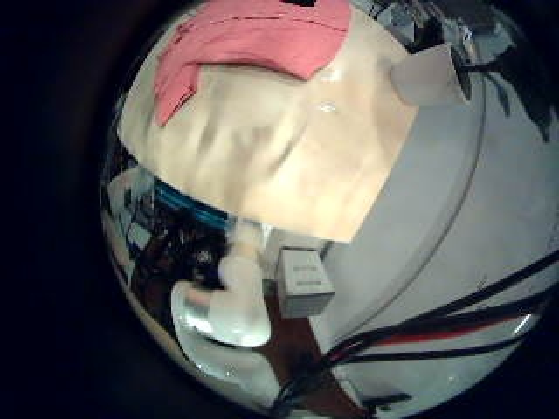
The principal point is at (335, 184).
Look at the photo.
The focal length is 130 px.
Camera distance of point column 365, row 219? A rough figure will do. Spell it out.
Answer:
one thousand fourteen millimetres
Which is the more distant of point column 451, row 184 and point column 318, row 227?
Answer:
point column 451, row 184
please estimate depth for point column 219, row 170
A rough figure will do. Spell it out.
Answer:
two hundred forty-two millimetres
Point column 339, row 269 and point column 306, row 140: which one is nearer to the camera?
Answer:
point column 306, row 140
Distance of point column 306, row 140 relative to point column 365, row 219? A rough figure will do. Spell it out.
Answer:
eight hundred sixty-six millimetres
For this image, determine the depth of point column 392, row 151. A rough figure will do. Spell it out.
Answer:
four hundred thirteen millimetres
